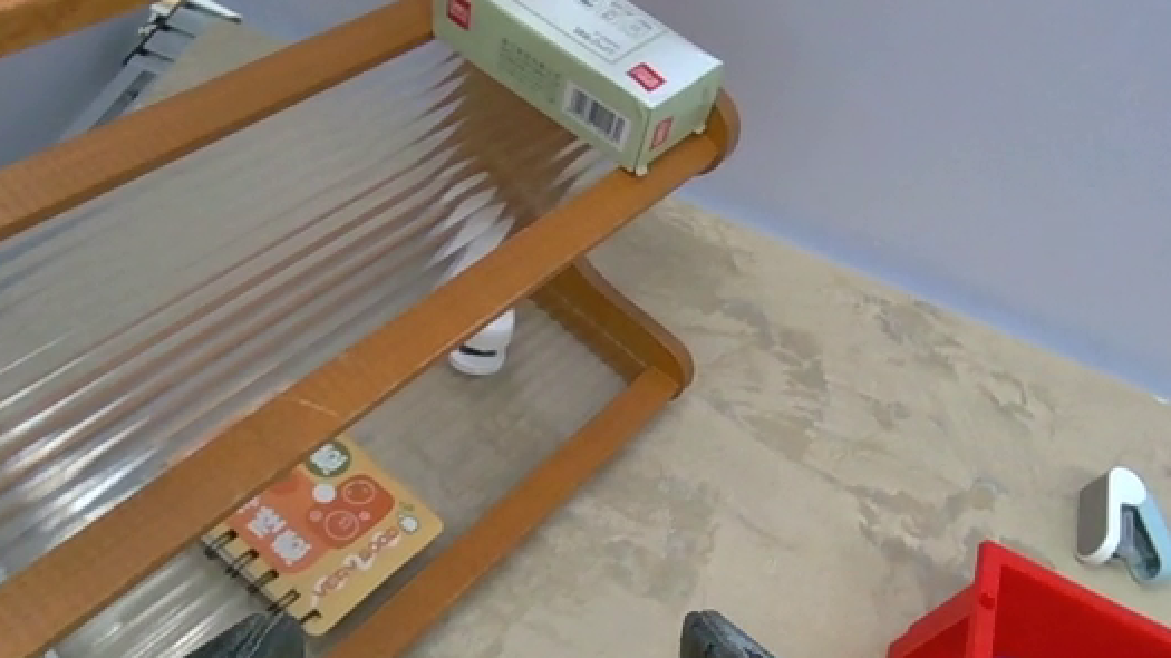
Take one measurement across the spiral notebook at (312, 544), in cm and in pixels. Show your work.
Actual size ≈ 8.0 cm
Endpoints: (257, 592), (391, 477)
Size in the image = sqrt((391 - 257)^2 + (592 - 477)^2) = 177 px
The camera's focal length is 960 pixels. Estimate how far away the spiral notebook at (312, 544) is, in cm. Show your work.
Distance from the camera = focal length * actual size / size in the image = 960 * 8.0 / 177 = 43.4 cm
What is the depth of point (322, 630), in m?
0.393
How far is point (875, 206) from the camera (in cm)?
61.8
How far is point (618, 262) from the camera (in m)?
0.595
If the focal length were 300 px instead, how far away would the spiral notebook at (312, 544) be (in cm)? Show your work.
Distance from the camera = focal length * actual size / size in the image = 300 * 8.0 / 177 = 13.6 cm
